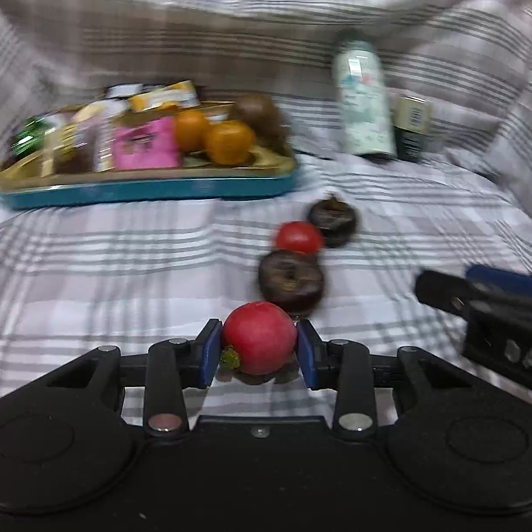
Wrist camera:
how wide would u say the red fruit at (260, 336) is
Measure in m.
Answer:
Looks like 0.029 meters.
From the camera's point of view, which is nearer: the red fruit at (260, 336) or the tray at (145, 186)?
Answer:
Pretty sure it's the red fruit.
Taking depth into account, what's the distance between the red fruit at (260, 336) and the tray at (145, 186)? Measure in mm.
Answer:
Just about 176 millimeters.
